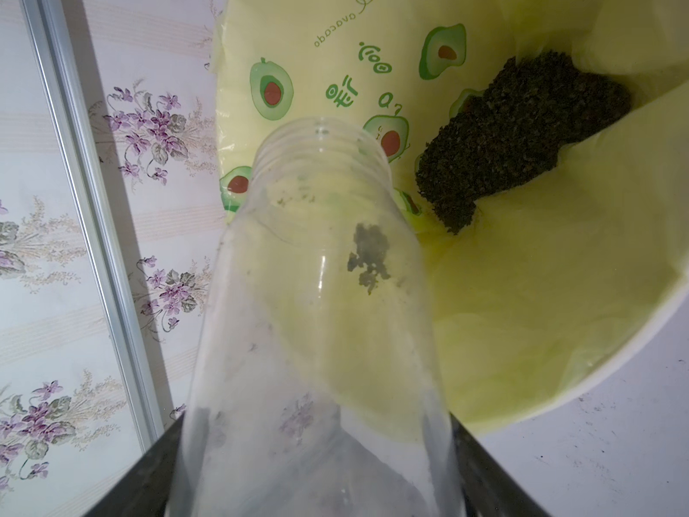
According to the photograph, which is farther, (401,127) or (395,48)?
(401,127)

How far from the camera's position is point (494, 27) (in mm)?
242

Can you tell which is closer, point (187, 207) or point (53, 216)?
point (53, 216)

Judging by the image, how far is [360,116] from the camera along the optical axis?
28.4 centimetres

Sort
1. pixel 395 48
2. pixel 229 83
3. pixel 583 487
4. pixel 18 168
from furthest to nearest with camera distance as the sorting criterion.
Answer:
pixel 583 487 → pixel 18 168 → pixel 395 48 → pixel 229 83

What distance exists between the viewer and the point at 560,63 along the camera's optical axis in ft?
0.86

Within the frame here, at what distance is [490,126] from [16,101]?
50.0 cm

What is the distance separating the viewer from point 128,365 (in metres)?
0.36

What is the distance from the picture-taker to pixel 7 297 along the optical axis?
0.29 metres

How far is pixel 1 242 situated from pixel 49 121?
0.14 meters

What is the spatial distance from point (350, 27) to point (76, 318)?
1.410 feet

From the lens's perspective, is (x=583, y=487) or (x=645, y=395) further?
(x=583, y=487)

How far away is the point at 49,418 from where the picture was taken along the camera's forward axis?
32.7 cm

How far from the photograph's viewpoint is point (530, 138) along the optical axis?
292mm

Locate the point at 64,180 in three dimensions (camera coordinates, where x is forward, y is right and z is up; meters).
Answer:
(0.311, -0.331, 0.086)

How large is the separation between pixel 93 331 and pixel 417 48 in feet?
1.54

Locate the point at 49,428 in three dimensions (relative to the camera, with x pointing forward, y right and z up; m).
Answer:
(0.328, -0.366, -0.198)

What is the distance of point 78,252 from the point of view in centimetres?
33.0

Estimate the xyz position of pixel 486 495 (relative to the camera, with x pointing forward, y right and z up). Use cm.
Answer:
(6.6, 3.0, -4.7)

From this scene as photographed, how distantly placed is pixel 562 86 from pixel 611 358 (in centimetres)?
26.1

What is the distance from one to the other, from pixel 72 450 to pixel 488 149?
604mm

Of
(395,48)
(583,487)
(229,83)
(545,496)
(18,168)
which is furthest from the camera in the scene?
(545,496)

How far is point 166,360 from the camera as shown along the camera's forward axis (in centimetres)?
41.4
